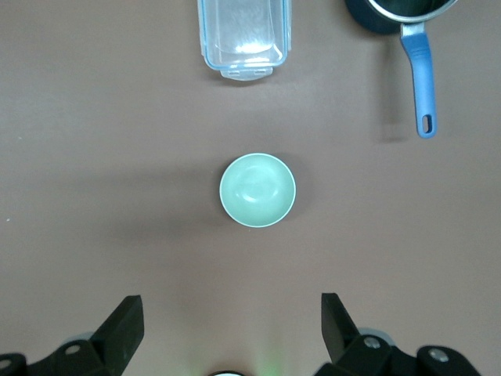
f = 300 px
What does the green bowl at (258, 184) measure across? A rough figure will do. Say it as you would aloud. Fourteen centimetres.
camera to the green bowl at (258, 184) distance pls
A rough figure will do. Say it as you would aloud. Fifty-eight centimetres.
